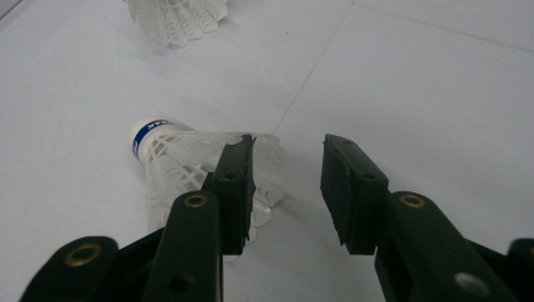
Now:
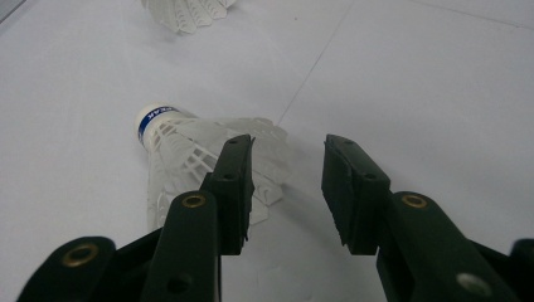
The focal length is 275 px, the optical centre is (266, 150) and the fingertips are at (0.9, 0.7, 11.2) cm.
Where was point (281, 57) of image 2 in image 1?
[273, 71]
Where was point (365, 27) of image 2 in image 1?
[358, 41]
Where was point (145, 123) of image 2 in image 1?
[140, 137]
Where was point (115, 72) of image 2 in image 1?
[105, 85]
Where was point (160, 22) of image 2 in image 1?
[150, 35]
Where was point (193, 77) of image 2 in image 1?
[184, 91]
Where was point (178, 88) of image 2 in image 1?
[169, 103]
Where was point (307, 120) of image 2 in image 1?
[302, 129]
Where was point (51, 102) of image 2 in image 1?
[38, 116]
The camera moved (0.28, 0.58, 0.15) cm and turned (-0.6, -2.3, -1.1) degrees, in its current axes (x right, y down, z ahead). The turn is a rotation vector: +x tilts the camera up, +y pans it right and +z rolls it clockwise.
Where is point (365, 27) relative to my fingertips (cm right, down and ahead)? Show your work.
Match in image 1: (358, 41)
Lens distortion: small
Without the rotation = (358, 41) rotated by (0.6, 2.3, 1.1) degrees = (373, 38)
Disparity in y = 38 − 27 = 11 px
Pixels from centre = 38 − 150 = -112 px
Depth = (focal length × move down − pixels from centre × move ahead) / disparity = (275 × 0.58 − (-112) × 0.15) / 11 = (159.5 − (-16.8)) / 11 = 176.3 / 11 = 16.0 cm
Right of the camera = (x − centre x) × depth / focal length = (365 − 266) × 16.0 / 275 = 5.8 cm
Down from the camera = (y − centre y) × depth / focal length = (27 − 150) × 16.0 / 275 = -7.2 cm
Offset = (right, down, depth) − fingertips = (5.8, -7.2, 16.0) − (0.9, 0.7, 11.2) = (4.9, -7.9, 4.8) cm
Between the fingers? no
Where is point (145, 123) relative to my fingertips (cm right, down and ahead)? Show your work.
Match in image 1: (140, 137)
Lens distortion: small
Without the rotation = (140, 137) rotated by (0.6, 2.3, 1.1) degrees = (153, 132)
Disparity in y = 132 − 123 = 9 px, too small to triangulate
Depth ≈ 13.7 cm
Right of the camera = (x − centre x) × depth / focal length = (145 − 266) × 13.7 / 275 = -6.0 cm
Down from the camera = (y − centre y) × depth / focal length = (123 − 150) × 13.7 / 275 = -1.3 cm
Offset = (right, down, depth) − fingertips = (-6.0, -1.3, 13.7) − (0.9, 0.7, 11.2) = (-6.9, -2.0, 2.5) cm
Between the fingers? no
